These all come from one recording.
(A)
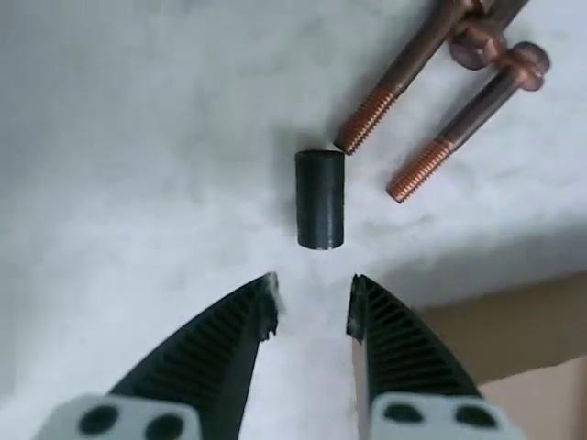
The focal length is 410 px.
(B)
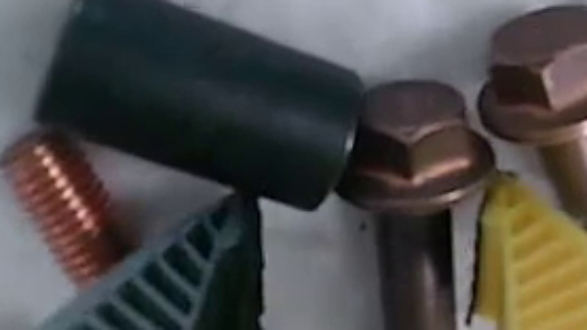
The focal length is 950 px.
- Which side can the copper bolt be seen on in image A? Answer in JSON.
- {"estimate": "right"}
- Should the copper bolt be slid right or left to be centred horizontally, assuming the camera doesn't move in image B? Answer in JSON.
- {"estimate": "left"}
